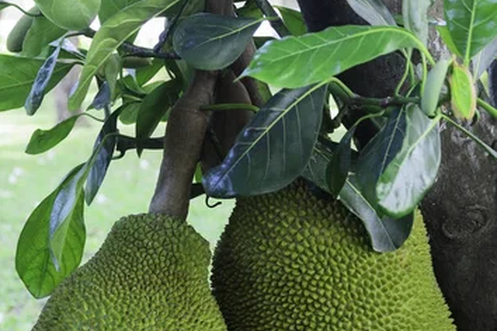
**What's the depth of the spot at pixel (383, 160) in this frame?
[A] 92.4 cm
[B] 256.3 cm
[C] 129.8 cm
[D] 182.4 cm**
[C]

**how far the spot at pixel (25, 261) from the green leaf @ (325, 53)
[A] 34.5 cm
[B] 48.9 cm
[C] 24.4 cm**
[B]

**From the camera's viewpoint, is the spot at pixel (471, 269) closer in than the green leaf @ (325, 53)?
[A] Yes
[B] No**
[B]

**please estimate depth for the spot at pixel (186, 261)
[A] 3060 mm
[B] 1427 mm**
[B]

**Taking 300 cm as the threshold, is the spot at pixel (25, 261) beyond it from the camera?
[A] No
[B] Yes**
[A]

